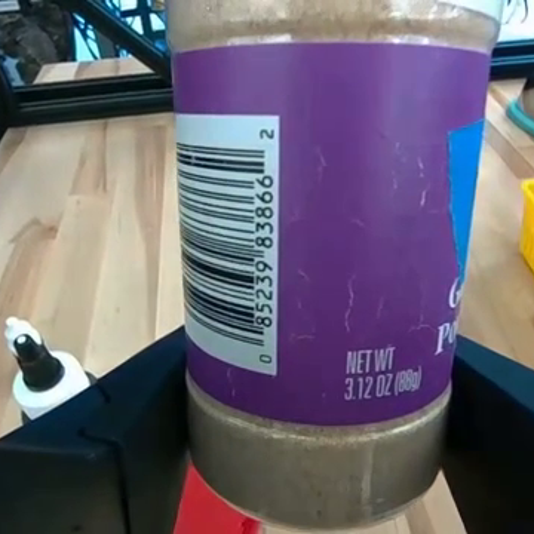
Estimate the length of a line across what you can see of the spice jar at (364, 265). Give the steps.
Real span ≈ 4.2 cm
Endpoints: (183, 265), (465, 265)
Apparent span = 465 − 183 = 282 px
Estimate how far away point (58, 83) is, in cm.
58.9
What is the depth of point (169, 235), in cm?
40.4
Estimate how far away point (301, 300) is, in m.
0.064
